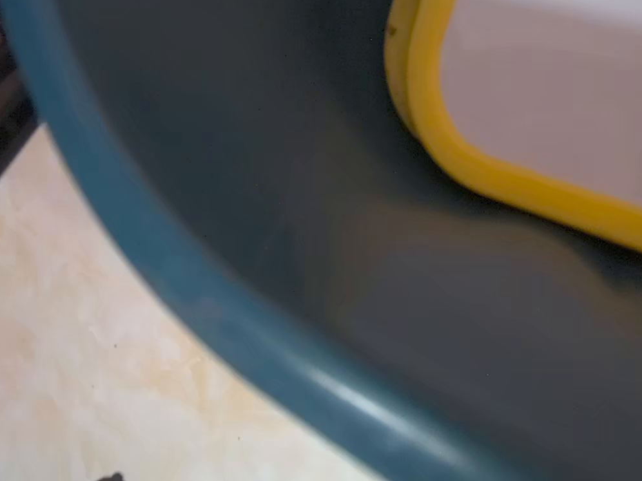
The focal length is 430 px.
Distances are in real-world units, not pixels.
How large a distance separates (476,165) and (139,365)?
0.132m

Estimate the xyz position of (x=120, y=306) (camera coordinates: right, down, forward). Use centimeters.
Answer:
(-7.2, 2.2, 15.5)

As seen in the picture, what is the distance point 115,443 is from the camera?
16.6 centimetres

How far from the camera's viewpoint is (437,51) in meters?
0.080

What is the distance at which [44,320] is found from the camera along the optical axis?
0.177 metres

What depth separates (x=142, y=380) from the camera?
154mm

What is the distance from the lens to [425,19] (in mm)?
80

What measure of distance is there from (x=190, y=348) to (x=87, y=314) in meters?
0.051

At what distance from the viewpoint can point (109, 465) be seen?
0.169 meters

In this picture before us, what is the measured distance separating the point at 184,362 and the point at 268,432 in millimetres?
37

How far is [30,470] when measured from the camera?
0.643 ft

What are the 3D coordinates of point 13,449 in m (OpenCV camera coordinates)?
(-0.146, 0.093, 0.201)

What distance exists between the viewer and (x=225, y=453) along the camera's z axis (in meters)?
0.140

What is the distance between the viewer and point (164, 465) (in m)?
0.155

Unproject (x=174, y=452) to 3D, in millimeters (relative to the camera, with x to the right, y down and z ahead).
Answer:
(-52, 71, 151)
